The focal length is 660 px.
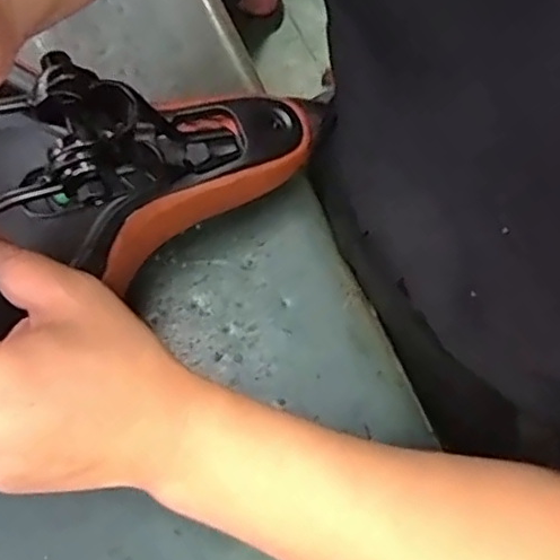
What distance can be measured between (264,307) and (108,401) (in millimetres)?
138

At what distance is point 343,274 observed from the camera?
1.272ft

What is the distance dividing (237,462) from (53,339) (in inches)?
3.50

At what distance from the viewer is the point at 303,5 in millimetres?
1449

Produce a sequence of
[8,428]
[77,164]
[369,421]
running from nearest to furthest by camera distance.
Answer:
[8,428]
[77,164]
[369,421]

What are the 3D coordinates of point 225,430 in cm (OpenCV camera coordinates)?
(-2.3, 6.3, 27.0)

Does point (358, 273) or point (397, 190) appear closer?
point (397, 190)

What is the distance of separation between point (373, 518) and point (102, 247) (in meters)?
0.18

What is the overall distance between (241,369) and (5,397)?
14.6 cm

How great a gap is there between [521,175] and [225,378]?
199 millimetres

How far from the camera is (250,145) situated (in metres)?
0.37

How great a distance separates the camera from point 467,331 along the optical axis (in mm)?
286

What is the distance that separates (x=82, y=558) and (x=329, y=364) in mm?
166

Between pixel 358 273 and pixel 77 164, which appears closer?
pixel 77 164

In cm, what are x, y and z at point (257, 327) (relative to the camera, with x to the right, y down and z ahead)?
(-1.3, 2.8, 37.6)

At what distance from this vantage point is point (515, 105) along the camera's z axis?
8.38 inches

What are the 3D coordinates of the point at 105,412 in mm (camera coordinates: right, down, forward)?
(-71, 54, 262)

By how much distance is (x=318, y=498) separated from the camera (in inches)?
10.16

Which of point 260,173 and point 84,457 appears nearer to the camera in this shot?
point 84,457

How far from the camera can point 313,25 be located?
1459 mm

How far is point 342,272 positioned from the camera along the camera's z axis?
38.8 cm

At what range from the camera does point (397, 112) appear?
10.73 inches

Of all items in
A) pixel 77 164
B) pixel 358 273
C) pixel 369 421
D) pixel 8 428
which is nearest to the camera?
pixel 8 428
